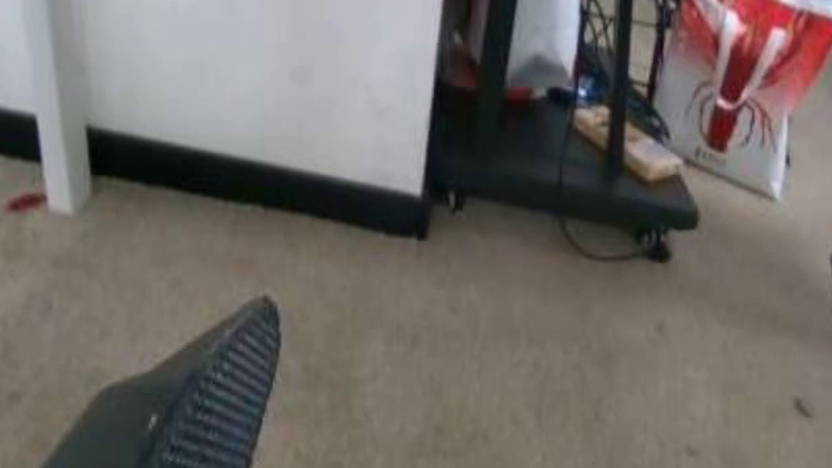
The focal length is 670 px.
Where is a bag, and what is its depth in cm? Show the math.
Position in the image: (745, 52)
Edges: (668, 47), (803, 95)
Size in pixels = sqrt((803 - 668)**2 + (95 - 47)**2) = 143 px
True size ~ 25.8 cm
Distance from the camera = focal length * true size / size in pixels = 670 * 25.8 / 143 = 120.9 cm
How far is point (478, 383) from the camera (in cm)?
72.7
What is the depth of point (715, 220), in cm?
118.7
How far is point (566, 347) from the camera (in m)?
0.811
